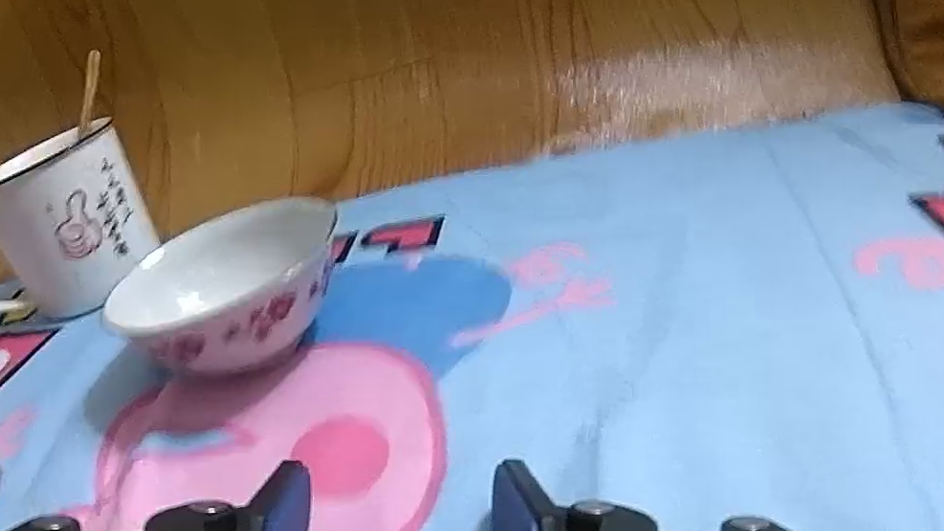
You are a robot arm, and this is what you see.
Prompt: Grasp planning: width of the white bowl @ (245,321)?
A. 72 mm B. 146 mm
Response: A. 72 mm

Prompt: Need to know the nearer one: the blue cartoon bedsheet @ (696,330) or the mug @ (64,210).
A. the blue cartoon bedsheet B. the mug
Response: A. the blue cartoon bedsheet

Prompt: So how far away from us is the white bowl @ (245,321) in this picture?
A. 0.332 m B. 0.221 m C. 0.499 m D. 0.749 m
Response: B. 0.221 m

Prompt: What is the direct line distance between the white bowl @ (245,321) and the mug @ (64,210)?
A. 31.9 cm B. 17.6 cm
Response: B. 17.6 cm

